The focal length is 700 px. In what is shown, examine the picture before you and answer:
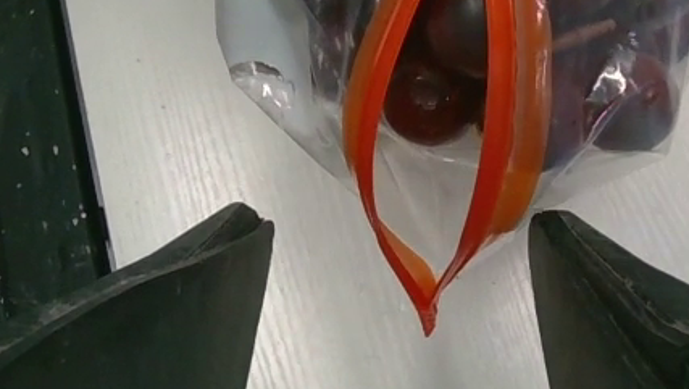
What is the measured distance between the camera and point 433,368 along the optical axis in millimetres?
298

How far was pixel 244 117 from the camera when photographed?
336 millimetres

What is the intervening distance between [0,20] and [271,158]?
0.534 feet

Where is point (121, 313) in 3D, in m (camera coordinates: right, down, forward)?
(-0.027, 0.014, 0.088)

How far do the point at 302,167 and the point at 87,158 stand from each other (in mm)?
104

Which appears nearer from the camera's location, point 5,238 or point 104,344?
point 104,344

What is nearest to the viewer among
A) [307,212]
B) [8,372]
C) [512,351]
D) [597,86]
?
[8,372]

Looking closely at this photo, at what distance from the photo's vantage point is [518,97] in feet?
0.370

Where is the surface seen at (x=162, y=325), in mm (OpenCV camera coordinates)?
(-22, 16, 90)

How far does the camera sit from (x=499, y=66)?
0.365ft

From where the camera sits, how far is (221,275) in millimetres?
117

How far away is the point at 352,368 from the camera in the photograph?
0.303 meters

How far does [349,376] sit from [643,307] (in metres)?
0.228

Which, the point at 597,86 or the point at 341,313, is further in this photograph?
the point at 341,313

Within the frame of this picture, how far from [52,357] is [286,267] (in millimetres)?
246

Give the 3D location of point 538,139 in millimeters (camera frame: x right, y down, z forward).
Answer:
(33, -9, 116)

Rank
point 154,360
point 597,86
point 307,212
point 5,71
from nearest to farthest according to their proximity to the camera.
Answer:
point 154,360, point 597,86, point 307,212, point 5,71

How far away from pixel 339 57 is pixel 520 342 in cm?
20.1

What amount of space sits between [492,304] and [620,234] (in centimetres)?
6.4

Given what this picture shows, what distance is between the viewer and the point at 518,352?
0.294 metres

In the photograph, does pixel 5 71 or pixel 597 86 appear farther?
pixel 5 71

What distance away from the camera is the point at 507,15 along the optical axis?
0.357 ft

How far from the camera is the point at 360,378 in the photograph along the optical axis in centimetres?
30.1
